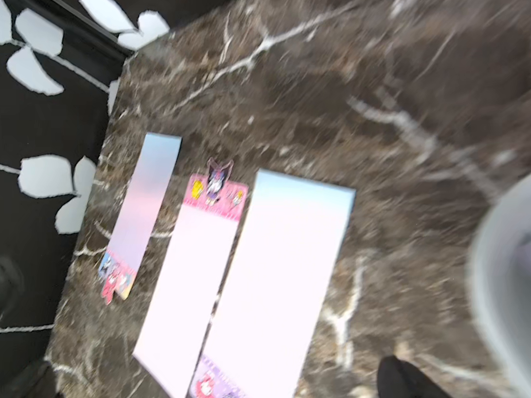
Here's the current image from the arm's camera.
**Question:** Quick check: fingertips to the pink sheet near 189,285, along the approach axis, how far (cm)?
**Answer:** 20

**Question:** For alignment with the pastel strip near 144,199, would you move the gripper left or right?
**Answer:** left

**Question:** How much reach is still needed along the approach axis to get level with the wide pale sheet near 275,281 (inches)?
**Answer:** 6

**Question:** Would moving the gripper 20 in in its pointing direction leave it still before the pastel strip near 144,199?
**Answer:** nope

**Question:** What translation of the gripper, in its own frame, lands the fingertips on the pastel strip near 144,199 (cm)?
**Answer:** left: 10, then down: 13, then forward: 33

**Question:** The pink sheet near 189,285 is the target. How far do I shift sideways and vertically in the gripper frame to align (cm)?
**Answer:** left: 3, then down: 15

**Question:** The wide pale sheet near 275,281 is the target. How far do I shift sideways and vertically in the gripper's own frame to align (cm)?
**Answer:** right: 5, then down: 10

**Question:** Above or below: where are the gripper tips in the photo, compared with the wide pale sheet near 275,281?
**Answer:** below

